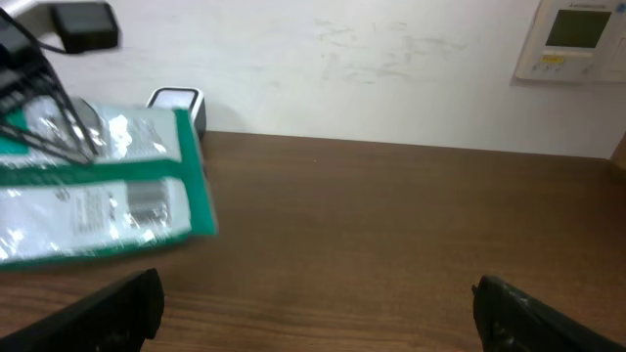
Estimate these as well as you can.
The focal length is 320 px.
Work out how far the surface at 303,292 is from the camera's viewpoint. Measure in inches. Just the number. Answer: 11.9
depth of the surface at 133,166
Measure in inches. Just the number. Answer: 11.1
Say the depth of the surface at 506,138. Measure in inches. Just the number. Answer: 23.9
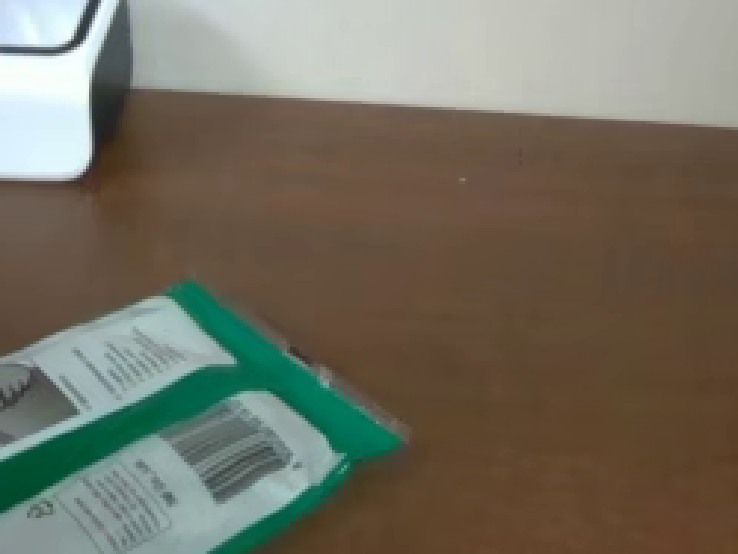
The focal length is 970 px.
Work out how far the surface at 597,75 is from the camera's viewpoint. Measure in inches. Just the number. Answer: 23.6
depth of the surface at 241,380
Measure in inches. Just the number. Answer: 14.2
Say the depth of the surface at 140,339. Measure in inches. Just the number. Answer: 14.9
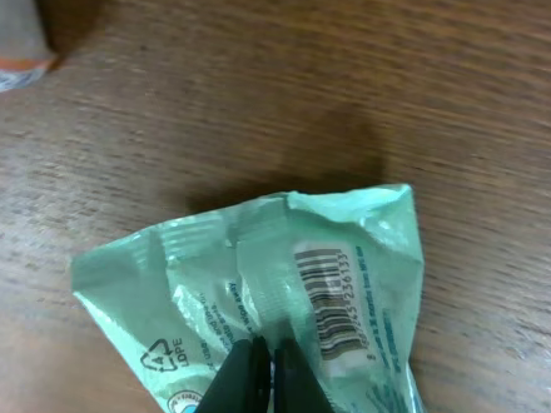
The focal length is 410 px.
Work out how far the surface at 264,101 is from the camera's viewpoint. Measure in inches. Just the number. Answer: 3.7
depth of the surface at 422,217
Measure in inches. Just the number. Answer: 3.8
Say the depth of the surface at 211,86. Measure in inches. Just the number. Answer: 3.7
